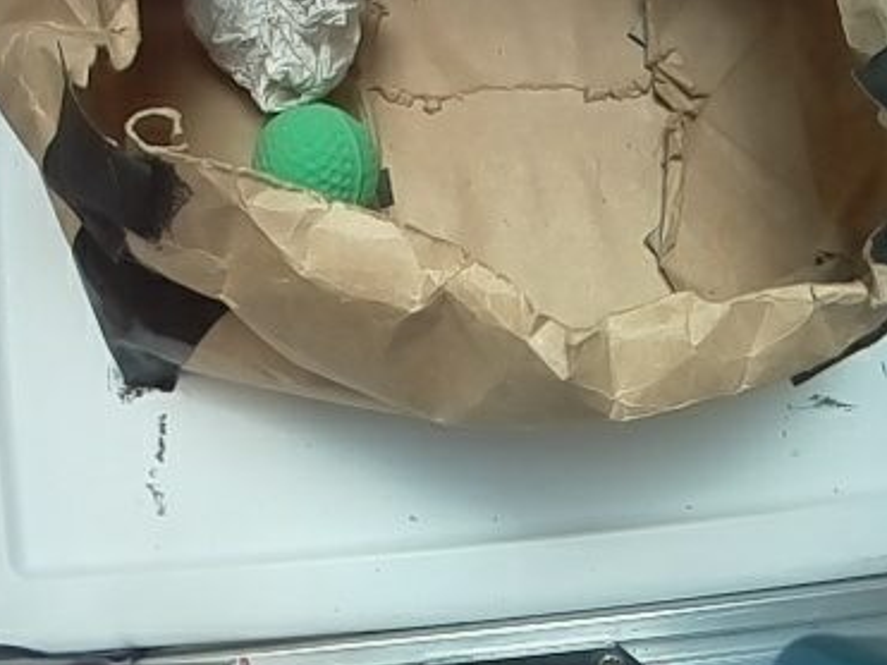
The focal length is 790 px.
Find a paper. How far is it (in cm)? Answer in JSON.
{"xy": [278, 8], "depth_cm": 24.9}
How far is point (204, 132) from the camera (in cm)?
28.9
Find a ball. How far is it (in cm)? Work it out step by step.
Location: (314, 149)
Edges: (260, 128), (378, 168)
Size in pixels = sqrt((378 - 260)^2 + (168 - 128)^2) = 125 px
Physical size ≈ 3.9 cm
Depth = focal length * physical size / size in pixels = 790 * 3.9 / 125 = 24.6 cm
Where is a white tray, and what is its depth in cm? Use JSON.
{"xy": [491, 515], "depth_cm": 28.6}
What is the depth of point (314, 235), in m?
0.18
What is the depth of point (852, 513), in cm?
28.5
